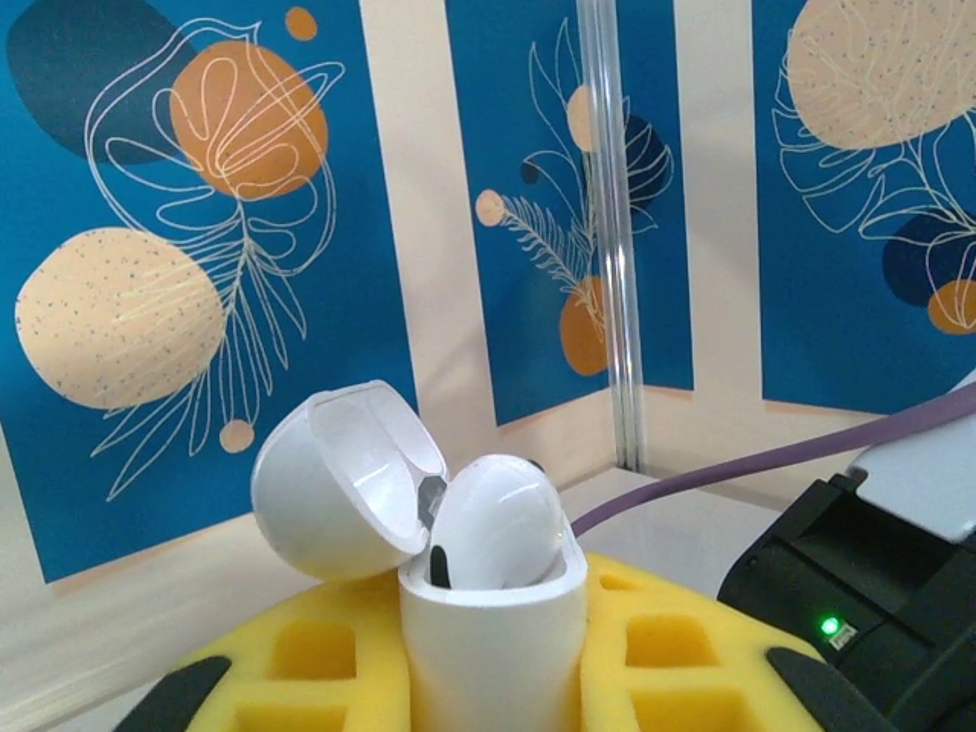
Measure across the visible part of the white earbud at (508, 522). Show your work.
Actual size ≈ 1.6 cm
Opposite edges: (433, 522), (565, 522)
Apparent size = 565 - 433 = 132 px
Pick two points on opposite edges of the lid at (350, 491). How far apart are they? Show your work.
Actual size ≈ 2.0 cm
Opposite edges: (300, 406), (395, 566)
Apparent size = √((395 - 300)² + (566 - 406)²) = 186 px
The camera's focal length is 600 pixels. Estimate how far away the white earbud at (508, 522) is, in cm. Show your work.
Depth = focal length · actual size / apparent size = 600 · 1.6 / 132 = 7.3 cm
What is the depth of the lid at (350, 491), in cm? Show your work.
Depth = focal length · actual size / apparent size = 600 · 2.0 / 186 = 6.5 cm
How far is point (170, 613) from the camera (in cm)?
61.4
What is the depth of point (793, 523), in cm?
18.7
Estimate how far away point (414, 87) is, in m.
0.746
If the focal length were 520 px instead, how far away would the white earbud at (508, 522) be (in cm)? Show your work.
Depth = focal length · actual size / apparent size = 520 · 1.6 / 132 = 6.3 cm
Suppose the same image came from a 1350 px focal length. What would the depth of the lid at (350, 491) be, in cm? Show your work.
Depth = focal length · actual size / apparent size = 1350 · 2.0 / 186 = 14.5 cm
